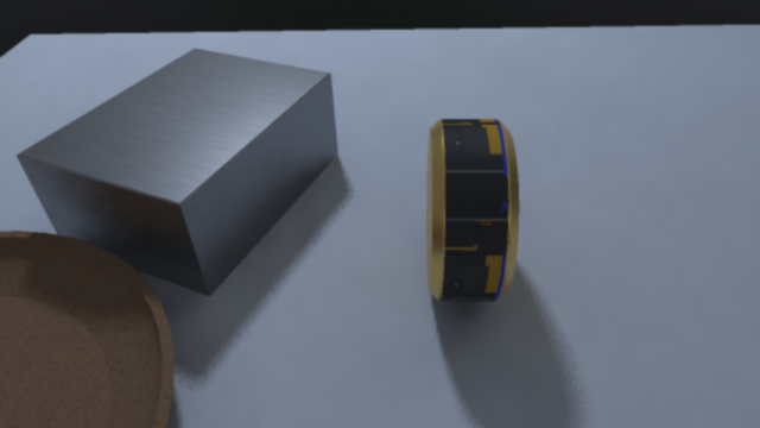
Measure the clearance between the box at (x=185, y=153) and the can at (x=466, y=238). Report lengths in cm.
8
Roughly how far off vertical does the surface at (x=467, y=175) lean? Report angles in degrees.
57
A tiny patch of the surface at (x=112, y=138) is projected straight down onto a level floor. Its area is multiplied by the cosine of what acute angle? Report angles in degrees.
0
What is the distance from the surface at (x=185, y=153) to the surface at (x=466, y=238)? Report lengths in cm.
15
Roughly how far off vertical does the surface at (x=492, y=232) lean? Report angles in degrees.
26
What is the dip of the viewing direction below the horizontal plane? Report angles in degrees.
40
